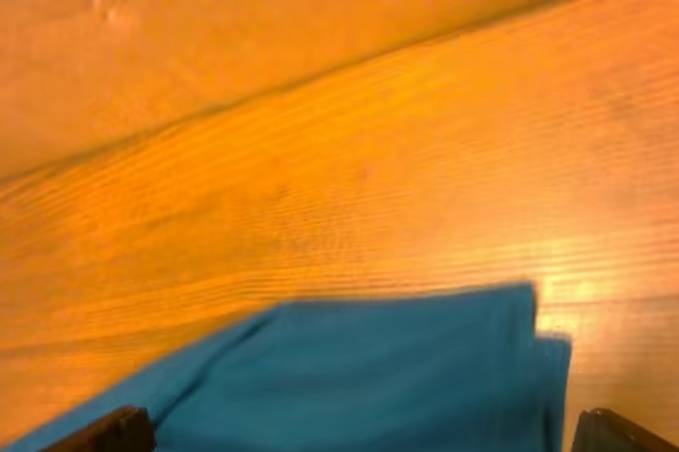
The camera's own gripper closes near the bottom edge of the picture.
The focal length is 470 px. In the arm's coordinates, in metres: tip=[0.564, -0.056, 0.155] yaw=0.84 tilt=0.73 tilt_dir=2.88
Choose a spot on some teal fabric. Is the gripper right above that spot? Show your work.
Teal fabric: pixel (355, 412)
Where the gripper would land: (482, 390)
Error right in the image ≈ -0.072 m
Error up in the image ≈ -0.014 m
Image right, in the arm's axes = (cos(yaw), sin(yaw)) = (cos(0.84), sin(0.84)) = (0.667, 0.745)
Image up, in the arm's axes = (-sin(yaw), cos(yaw)) = (-0.745, 0.667)
Move = error right * image right + error up * image up = -0.072 * (0.667, 0.745) + (-0.014) * (-0.745, 0.667) = (-0.038, -0.063) m
Target = tip + move = (0.564, -0.056) + (-0.038, -0.063) = (0.526, -0.119) m
Distance to move = sqrt((-0.038)^2 + (-0.063)^2) = 0.074 m
Lined up (within 0.02 m)? 0.074 >= 0.02, so no
